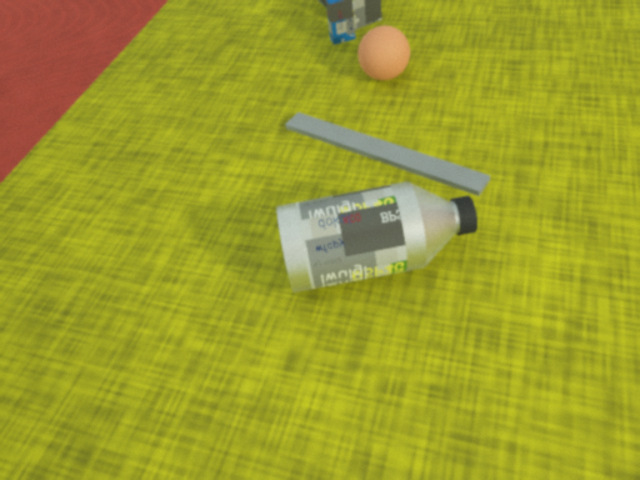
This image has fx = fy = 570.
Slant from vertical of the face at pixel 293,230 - 70°
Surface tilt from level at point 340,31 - 90°
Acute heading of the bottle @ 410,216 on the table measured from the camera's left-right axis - 8°
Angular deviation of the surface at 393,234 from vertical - 42°
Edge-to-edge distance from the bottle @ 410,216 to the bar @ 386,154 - 5 cm
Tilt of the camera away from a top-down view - 41°
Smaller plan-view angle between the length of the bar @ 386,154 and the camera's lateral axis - 35°
